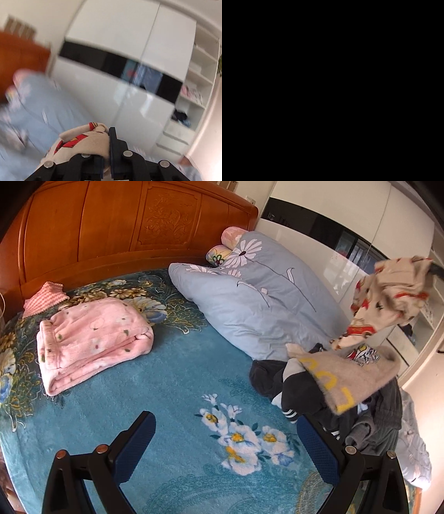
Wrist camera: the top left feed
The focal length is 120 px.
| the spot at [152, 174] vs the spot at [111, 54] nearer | the spot at [152, 174] |
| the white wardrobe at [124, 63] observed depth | 1.31 m |
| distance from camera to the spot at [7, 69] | 0.71 m |
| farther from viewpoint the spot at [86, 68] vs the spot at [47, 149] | the spot at [86, 68] |
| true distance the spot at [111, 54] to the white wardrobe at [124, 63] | 0.18 m |
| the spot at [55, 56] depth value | 1.47 m |
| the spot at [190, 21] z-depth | 1.12 m |
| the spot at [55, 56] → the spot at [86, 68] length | 0.53 m |
